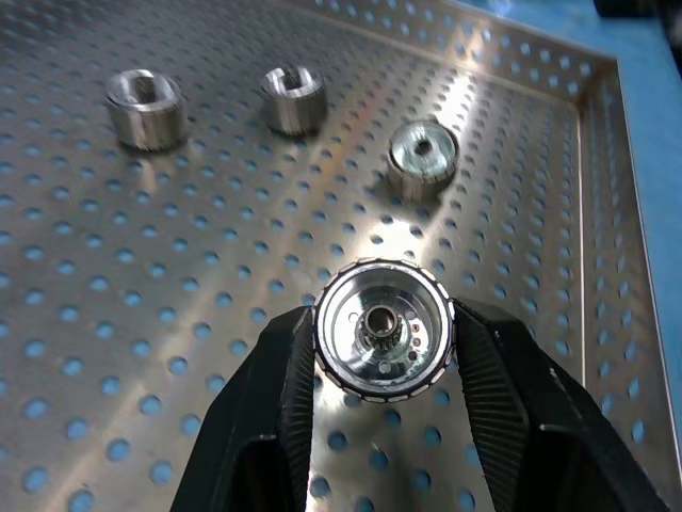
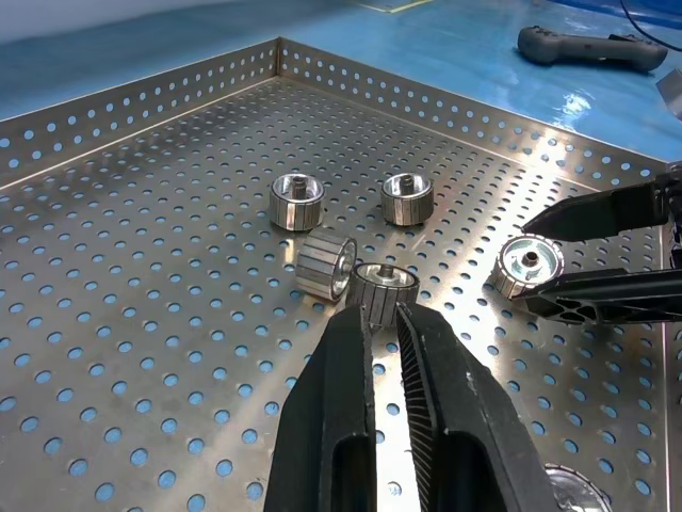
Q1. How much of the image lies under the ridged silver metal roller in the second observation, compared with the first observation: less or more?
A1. less

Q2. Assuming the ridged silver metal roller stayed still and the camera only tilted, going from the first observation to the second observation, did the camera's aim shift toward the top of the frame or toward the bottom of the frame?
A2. toward the top of the frame

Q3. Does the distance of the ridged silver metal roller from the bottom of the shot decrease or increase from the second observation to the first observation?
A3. increase

